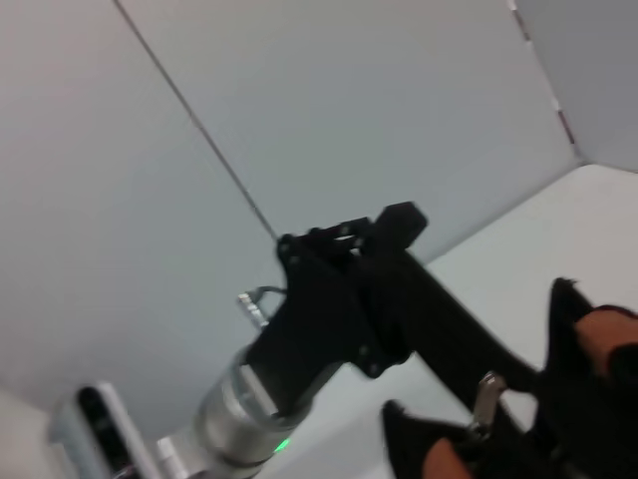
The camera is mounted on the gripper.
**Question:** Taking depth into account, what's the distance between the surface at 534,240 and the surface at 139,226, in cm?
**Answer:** ~47.8 cm

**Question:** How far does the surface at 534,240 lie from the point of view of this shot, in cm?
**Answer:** ~72.7 cm

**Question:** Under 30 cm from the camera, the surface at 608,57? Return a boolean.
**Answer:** false

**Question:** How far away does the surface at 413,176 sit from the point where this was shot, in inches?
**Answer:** ~31.1 in

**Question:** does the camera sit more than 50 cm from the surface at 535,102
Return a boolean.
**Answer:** true

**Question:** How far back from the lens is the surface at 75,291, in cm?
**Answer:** ~74.1 cm

